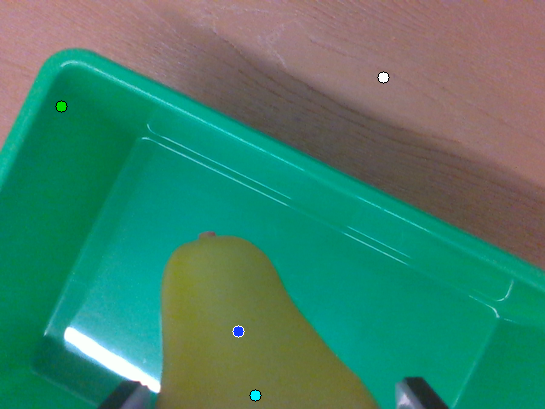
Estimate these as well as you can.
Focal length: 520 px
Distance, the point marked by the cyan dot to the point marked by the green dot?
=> About 11.8 inches.
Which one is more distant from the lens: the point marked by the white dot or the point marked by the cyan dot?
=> That would be the point marked by the white dot.
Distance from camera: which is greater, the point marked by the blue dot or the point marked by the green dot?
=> The point marked by the green dot, I'd say.
